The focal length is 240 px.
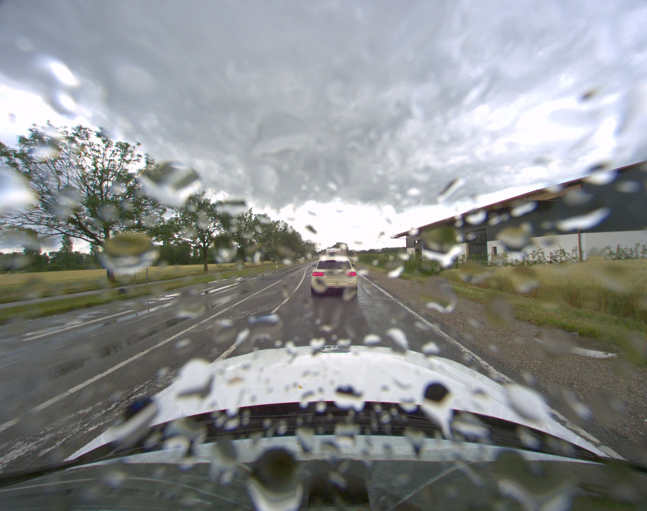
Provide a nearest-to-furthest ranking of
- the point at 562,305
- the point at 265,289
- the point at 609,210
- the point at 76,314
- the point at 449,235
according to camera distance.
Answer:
the point at 562,305 → the point at 76,314 → the point at 265,289 → the point at 609,210 → the point at 449,235

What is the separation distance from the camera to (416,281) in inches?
563

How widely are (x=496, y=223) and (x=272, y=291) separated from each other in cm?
3738

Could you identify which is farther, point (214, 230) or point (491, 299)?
point (214, 230)

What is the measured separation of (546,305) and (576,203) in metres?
25.5

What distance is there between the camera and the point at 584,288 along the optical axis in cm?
706

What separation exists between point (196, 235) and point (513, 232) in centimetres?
4058

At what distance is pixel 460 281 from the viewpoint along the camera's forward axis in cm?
1402

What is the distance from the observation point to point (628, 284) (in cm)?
632

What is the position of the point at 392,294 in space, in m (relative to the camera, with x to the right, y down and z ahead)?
(2.45, 1.51, 9.16)

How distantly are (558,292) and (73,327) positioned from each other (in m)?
14.5

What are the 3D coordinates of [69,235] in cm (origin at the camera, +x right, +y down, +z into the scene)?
(-1897, -132, 1774)

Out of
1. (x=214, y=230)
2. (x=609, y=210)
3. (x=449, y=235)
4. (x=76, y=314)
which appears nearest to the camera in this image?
(x=76, y=314)

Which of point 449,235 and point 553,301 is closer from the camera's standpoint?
point 553,301

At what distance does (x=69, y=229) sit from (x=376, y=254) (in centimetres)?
3802

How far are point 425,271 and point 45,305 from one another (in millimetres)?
22208

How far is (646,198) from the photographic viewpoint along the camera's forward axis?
74.8 feet

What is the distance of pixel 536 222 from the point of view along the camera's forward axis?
1126 inches

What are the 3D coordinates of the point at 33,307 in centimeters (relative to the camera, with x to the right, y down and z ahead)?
(-1224, 218, 1007)

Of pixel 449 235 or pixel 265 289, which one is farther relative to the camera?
pixel 449 235

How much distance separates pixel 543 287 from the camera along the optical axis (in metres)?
8.51

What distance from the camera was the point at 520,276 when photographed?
10036 mm

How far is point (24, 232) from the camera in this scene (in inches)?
581
